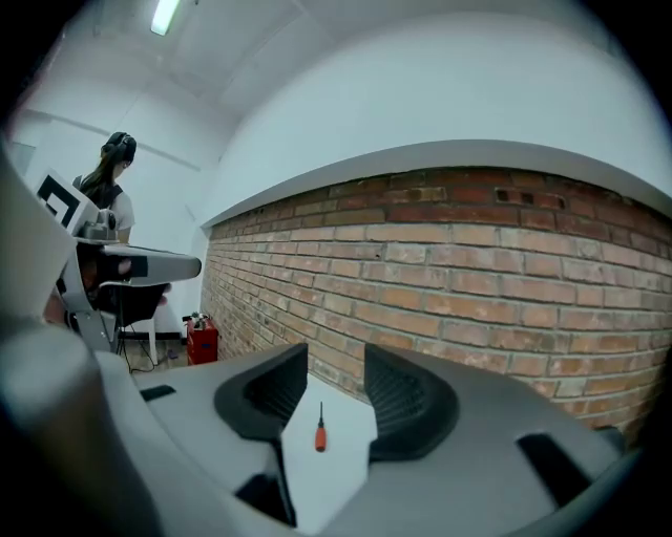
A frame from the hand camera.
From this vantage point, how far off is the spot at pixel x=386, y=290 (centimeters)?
41.4
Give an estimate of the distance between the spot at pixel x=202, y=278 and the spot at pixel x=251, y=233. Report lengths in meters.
1.269
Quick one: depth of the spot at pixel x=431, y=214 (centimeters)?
37.6
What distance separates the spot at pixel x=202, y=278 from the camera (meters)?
1.537
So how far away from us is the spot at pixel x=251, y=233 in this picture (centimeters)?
90.7
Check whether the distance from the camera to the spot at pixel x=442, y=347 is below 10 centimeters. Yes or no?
no
